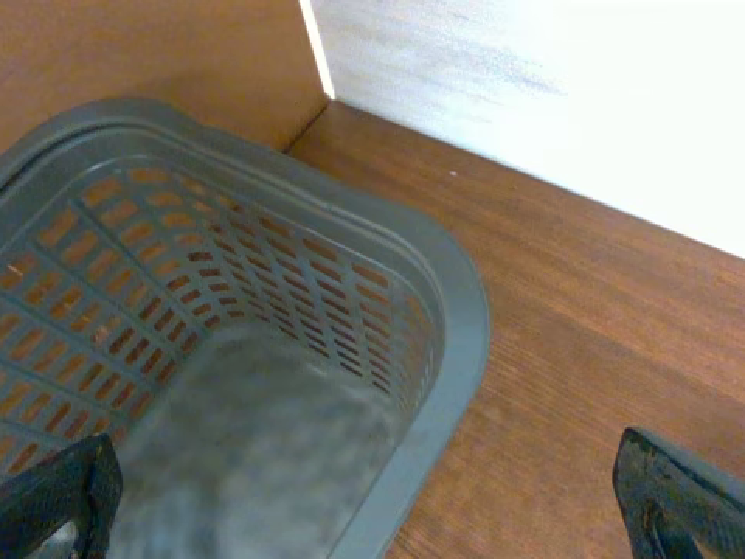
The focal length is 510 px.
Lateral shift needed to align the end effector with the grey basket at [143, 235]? 18.0 cm left.
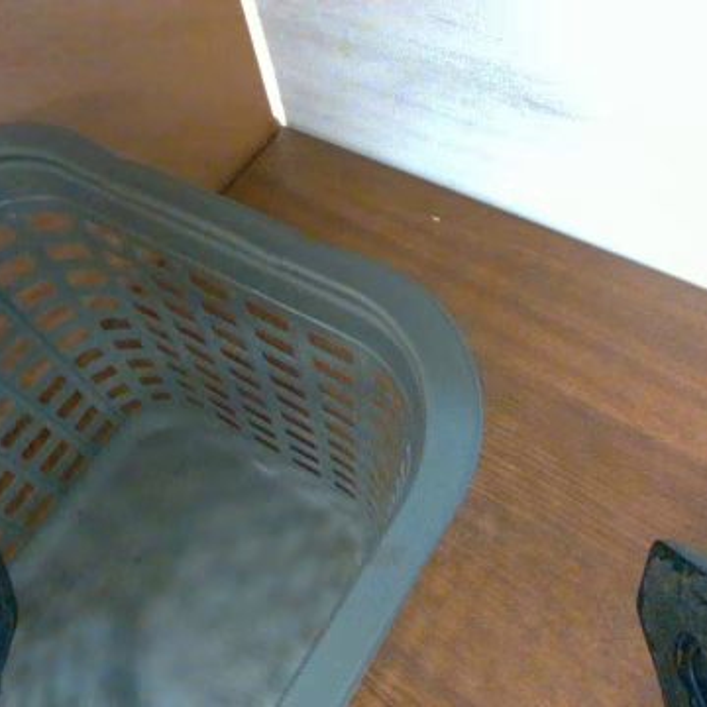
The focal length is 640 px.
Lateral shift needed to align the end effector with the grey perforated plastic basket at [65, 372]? 18.6 cm left.
